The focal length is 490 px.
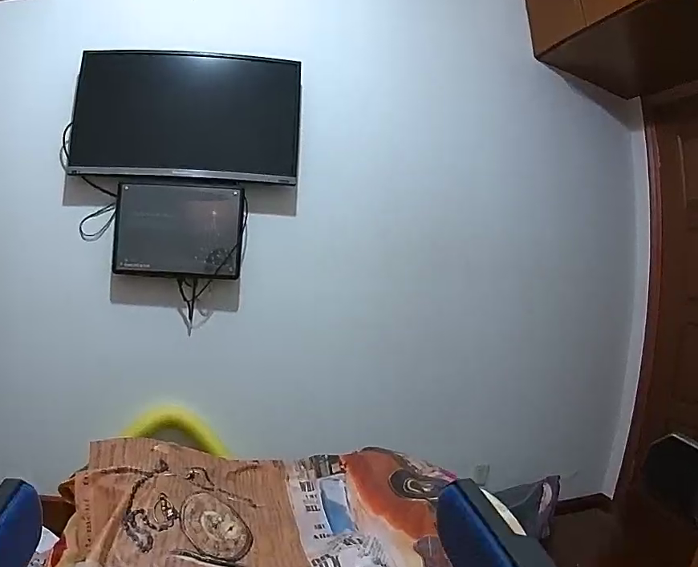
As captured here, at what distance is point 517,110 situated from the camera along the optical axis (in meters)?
1.927

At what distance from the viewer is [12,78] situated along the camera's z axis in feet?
4.315

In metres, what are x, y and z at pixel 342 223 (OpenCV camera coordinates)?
(-0.017, -0.205, 1.682)

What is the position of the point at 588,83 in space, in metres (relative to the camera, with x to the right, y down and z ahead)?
(1.217, -0.989, 2.083)

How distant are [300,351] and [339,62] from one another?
1.049m

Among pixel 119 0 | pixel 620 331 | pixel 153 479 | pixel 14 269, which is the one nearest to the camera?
pixel 153 479

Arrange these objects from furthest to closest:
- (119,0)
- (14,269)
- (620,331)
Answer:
(620,331), (119,0), (14,269)

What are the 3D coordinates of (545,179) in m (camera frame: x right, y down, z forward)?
(0.851, -0.455, 1.967)

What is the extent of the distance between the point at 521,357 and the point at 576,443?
592 millimetres

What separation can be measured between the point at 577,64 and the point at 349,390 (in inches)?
69.63

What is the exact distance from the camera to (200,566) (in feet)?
1.995

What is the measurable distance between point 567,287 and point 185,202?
1.581 m

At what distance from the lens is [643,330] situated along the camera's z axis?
2.088m

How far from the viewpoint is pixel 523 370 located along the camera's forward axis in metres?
1.941

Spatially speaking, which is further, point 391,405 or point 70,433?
point 391,405

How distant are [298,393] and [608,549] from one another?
1551mm

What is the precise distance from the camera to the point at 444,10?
182.5cm

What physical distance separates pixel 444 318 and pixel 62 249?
4.434 feet

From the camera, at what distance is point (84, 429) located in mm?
1407

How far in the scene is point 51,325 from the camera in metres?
1.375

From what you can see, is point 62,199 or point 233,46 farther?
point 233,46

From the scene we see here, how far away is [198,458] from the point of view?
87.1 cm

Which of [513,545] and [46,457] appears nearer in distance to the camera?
[513,545]
